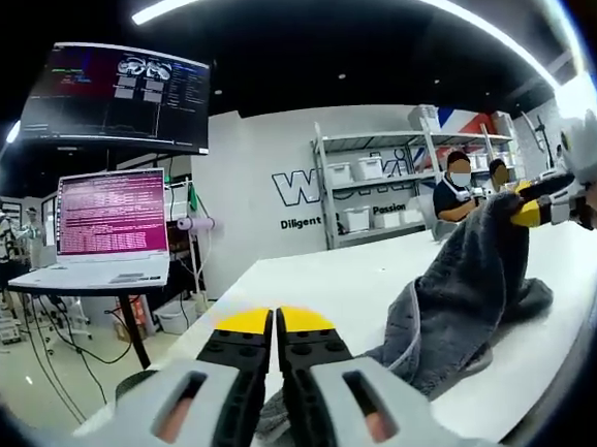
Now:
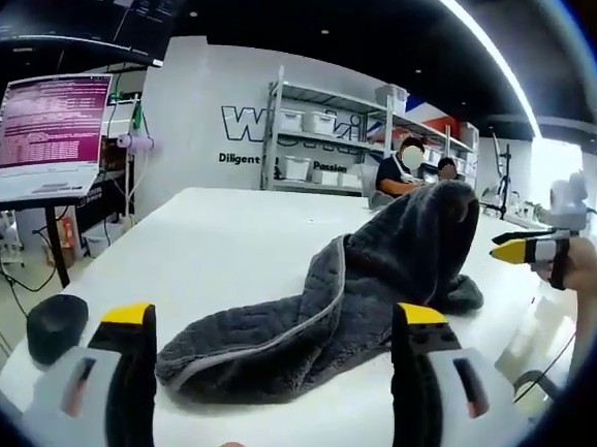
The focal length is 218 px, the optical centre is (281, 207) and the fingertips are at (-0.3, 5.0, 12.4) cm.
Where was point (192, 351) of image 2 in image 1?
[285, 409]
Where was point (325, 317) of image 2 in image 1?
[406, 360]
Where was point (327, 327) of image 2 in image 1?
[409, 369]
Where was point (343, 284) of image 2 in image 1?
[419, 326]
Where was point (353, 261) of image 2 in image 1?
[427, 301]
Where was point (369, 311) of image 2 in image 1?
[446, 343]
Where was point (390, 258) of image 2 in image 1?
[460, 287]
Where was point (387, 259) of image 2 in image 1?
[457, 290]
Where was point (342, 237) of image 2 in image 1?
[413, 282]
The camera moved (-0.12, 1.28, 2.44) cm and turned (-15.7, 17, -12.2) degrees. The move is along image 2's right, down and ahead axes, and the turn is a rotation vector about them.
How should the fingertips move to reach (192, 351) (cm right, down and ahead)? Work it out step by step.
Same point in image 1: (285, 409)
Lens distortion: too large to triangulate
Depth by eye ≈ 13.6 cm
Right of the camera ≈ -7.1 cm
Down from the camera ≈ 11.5 cm
Offset = (right, down, depth) - fingertips = (-7.1, 11.5, 13.6) - (-0.3, 5.0, 12.4) = (-6.8, 6.5, 1.2) cm
Between the fingers? no
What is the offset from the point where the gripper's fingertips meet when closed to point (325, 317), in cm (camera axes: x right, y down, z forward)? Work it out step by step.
Same point in image 1: (406, 360)
Lens distortion: too large to triangulate
Depth by eye ≈ 15.2 cm
Right of the camera ≈ 3.5 cm
Down from the camera ≈ 8.6 cm
Offset = (right, down, depth) - fingertips = (3.5, 8.6, 15.2) - (-0.3, 5.0, 12.4) = (3.8, 3.6, 2.8) cm
Between the fingers? no
